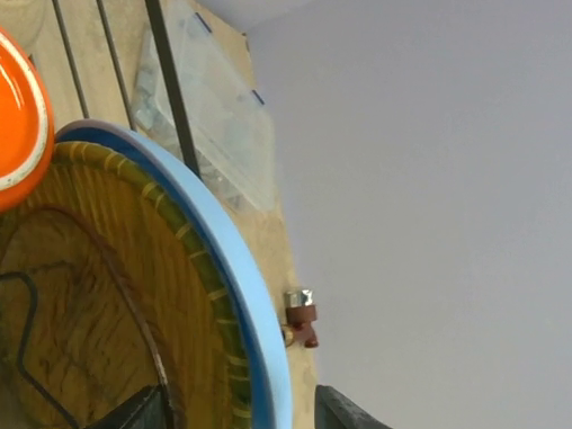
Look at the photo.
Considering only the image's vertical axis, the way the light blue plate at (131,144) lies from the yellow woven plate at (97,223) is up.
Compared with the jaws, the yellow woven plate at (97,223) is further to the left in the image.
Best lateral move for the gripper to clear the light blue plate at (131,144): right.
